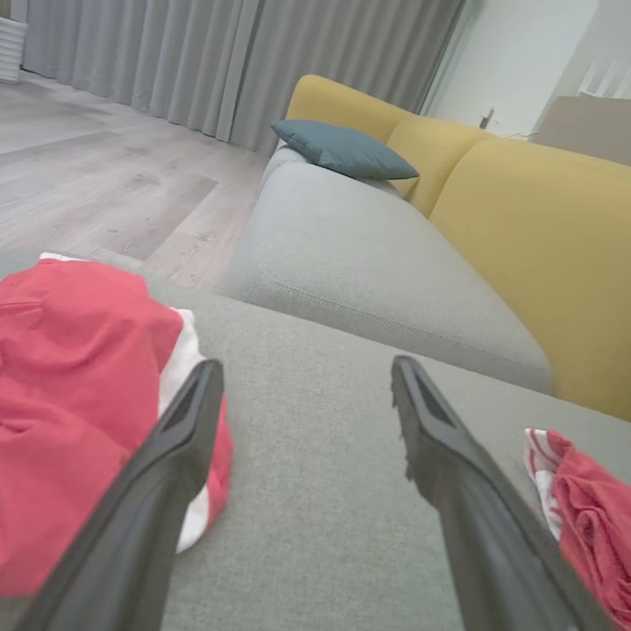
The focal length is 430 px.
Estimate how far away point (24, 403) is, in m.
0.183
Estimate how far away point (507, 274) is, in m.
1.002
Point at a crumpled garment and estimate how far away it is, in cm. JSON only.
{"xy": [32, 412], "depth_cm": 18.2}
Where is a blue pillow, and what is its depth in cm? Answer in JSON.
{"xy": [343, 149], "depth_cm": 161.8}
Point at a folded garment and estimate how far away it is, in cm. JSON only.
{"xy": [628, 535], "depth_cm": 24.8}
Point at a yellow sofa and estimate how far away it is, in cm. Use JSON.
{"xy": [620, 264], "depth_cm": 70.3}
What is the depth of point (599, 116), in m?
1.348
